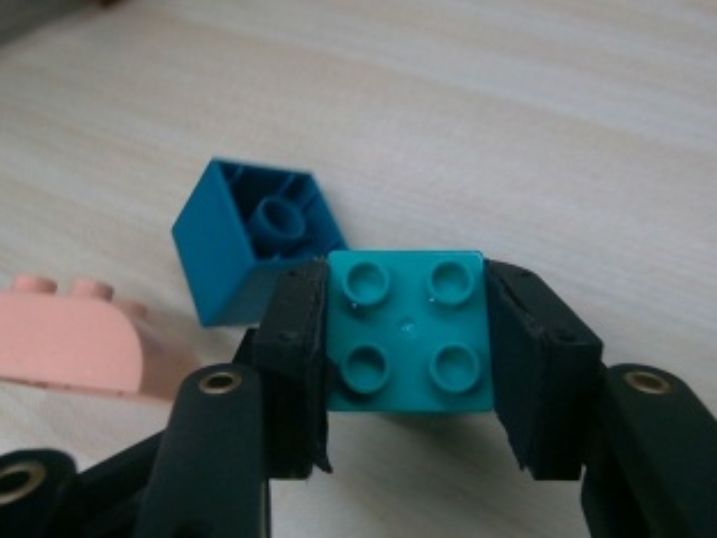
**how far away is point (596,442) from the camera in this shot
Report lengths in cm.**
6.9

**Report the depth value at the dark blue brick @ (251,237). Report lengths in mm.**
121

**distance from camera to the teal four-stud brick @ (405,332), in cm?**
9.0

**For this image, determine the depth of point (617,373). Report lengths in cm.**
6.9

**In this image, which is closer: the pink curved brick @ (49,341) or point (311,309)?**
point (311,309)

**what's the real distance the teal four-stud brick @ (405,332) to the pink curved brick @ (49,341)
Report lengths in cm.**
7.8

